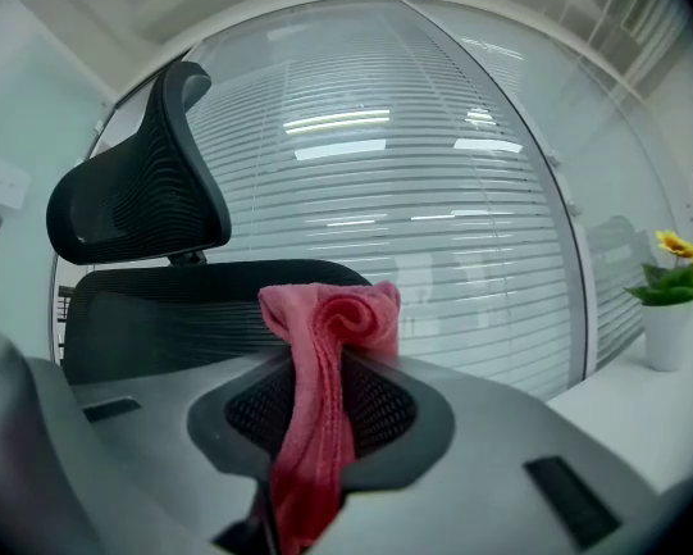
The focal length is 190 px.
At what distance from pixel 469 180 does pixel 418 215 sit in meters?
0.10

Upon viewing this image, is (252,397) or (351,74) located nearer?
(252,397)

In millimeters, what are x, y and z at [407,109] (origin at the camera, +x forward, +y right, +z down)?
(251, 113, -279)

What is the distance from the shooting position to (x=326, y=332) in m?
0.10

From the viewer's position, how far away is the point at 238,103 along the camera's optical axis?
0.29 m

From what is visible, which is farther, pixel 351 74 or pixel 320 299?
pixel 351 74

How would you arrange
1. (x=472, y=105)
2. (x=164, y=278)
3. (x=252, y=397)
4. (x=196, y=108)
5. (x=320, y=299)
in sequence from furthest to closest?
(x=196, y=108)
(x=472, y=105)
(x=164, y=278)
(x=320, y=299)
(x=252, y=397)

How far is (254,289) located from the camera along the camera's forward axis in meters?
0.17

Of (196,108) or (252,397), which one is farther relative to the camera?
(196,108)

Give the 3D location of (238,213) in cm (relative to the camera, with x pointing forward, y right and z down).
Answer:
(27.3, -17.5, -10.2)

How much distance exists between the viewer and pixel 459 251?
0.24 metres

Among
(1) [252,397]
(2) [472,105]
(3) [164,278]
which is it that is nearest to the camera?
(1) [252,397]

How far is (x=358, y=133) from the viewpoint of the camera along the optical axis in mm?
258

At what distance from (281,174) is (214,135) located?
215 mm

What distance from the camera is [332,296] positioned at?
10.5cm

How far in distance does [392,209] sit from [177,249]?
0.25m

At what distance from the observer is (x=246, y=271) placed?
6.55 inches

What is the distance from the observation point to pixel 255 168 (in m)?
0.27

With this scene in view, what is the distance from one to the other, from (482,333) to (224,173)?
47.5 centimetres

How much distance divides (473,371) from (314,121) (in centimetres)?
45.0

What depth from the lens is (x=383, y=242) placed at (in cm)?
24.8

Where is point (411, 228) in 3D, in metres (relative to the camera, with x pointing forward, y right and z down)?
(0.246, 0.087, -0.063)

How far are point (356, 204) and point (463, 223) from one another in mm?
149
